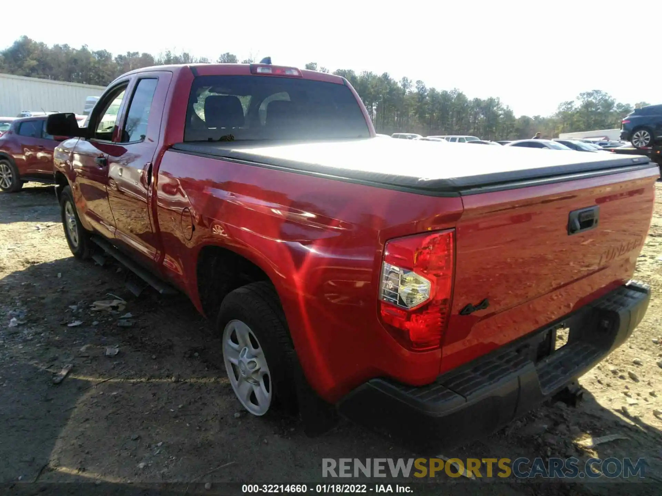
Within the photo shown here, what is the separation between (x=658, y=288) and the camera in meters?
4.59

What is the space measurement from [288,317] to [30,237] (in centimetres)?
630

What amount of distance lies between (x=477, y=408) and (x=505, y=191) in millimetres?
802

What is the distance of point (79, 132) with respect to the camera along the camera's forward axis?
4.52 metres

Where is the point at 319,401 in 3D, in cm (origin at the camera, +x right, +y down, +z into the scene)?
(-5, 69, 218)

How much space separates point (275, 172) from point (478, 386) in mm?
1248

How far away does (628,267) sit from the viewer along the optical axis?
2.69 meters

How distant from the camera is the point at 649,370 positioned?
3.23 m

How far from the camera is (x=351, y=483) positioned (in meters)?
2.34

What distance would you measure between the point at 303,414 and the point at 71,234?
460cm

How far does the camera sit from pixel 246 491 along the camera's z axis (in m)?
2.27

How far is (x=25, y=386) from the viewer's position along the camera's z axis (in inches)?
121

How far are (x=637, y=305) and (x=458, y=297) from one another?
56.8 inches

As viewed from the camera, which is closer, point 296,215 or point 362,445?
point 296,215

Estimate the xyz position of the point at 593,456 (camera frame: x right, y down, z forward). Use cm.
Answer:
(133, 106, 244)

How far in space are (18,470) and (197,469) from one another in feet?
2.88

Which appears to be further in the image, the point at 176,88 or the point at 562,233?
the point at 176,88

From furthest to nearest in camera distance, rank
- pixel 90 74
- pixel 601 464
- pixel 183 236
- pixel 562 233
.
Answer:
pixel 90 74
pixel 183 236
pixel 601 464
pixel 562 233

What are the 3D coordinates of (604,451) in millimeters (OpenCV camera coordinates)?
(1410, 1046, 2480)

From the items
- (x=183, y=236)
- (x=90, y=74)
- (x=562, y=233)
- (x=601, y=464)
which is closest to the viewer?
(x=562, y=233)

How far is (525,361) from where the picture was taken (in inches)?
77.7

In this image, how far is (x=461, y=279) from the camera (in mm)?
1699

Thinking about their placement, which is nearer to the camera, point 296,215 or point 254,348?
point 296,215
